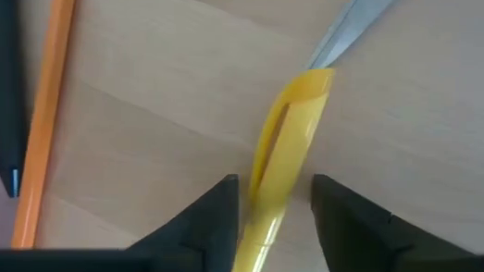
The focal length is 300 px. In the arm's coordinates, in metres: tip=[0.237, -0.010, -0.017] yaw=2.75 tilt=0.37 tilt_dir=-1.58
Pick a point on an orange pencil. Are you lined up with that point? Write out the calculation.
Orange pencil: at (43, 112)
Where the gripper would land: (280, 189)
Gap right in the image ≈ -0.089 m
Gap up in the image ≈ 0.028 m
Image right, in the arm's axes = (cos(yaw), sin(yaw)) = (cos(2.75), sin(2.75)) = (-0.924, 0.382)
Image up, in the arm's axes = (-sin(yaw), cos(yaw)) = (-0.382, -0.924)
Move = gap right × image right + gap up × image up = -0.089 × (-0.924, 0.382) + 0.028 × (-0.382, -0.924) = (0.072, -0.060) m
Goal = tip + move = (0.237, -0.010) + (0.072, -0.060) = (0.309, -0.070) m
Distance to move = √(0.072² + (-0.060)²) = 0.094 m
Lined up (within 0.02 m)? 0.094 ≥ 0.02, so no
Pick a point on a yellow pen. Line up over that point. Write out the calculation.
Yellow pen: at (279, 158)
Where the gripper would land: (280, 189)
Gap right in the image ≈ 0.000 m
Gap up in the image ≈ 0.012 m
Image right, in the arm's axes = (cos(yaw), sin(yaw)) = (cos(2.75), sin(2.75)) = (-0.924, 0.382)
Image up, in the arm's axes = (-sin(yaw), cos(yaw)) = (-0.382, -0.924)
Move = gap right × image right + gap up × image up = 0.000 × (-0.924, 0.382) + 0.012 × (-0.382, -0.924) = (-0.005, -0.011) m
Goal = tip + move = (0.237, -0.010) + (-0.005, -0.011) = (0.232, -0.021) m
Distance to move = √((-0.005)² + (-0.011)²) = 0.012 m
Lined up before the move (within 0.02 m)? 0.012 < 0.02, so yes
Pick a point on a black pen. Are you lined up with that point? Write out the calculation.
Black pen: at (2, 75)
Where the gripper would land: (280, 189)
Gap right in the image ≈ -0.106 m
Gap up in the image ≈ 0.042 m
Image right, in the arm's axes = (cos(yaw), sin(yaw)) = (cos(2.75), sin(2.75)) = (-0.924, 0.382)
Image up, in the arm's axes = (-sin(yaw), cos(yaw)) = (-0.382, -0.924)
Move = gap right × image right + gap up × image up = -0.106 × (-0.924, 0.382) + 0.042 × (-0.382, -0.924) = (0.082, -0.079) m
Goal = tip + move = (0.237, -0.010) + (0.082, -0.079) = (0.319, -0.089) m
Distance to move = √(0.082² + (-0.079)²) = 0.114 m
Lined up (within 0.02 m)? 0.114 ≥ 0.02, so no
